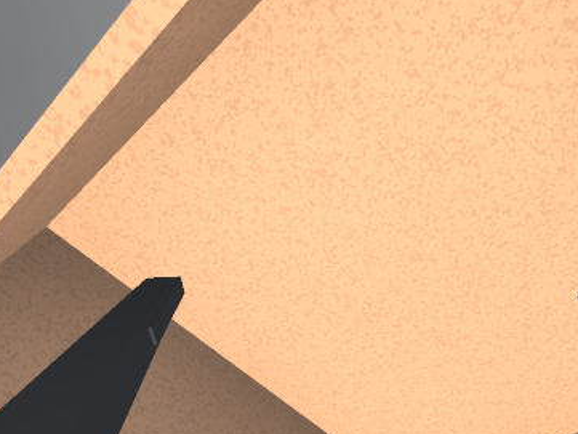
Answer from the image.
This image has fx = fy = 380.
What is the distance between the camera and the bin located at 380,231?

The bin located at 380,231 sits about 12.0 centimetres away.

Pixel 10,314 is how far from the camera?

Around 11.3 centimetres.

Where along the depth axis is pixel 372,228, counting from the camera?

About 12.0 centimetres.

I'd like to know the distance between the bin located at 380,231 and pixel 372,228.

My estimate is 0.3 centimetres.

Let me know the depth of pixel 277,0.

Estimated at 9.3 centimetres.

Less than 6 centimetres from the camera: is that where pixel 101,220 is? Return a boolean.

false

